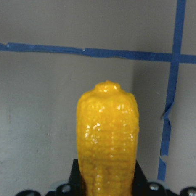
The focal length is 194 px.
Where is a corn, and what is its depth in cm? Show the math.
Location: (108, 139)
Edges: (76, 140), (137, 140)
Apparent size = 137 − 76 = 61 px
Actual size ≈ 4.1 cm
Distance = focal length × actual size / apparent size = 194 × 4.1 / 61 = 13.0 cm
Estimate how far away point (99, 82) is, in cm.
23.4
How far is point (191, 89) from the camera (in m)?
0.234
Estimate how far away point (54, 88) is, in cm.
23.5
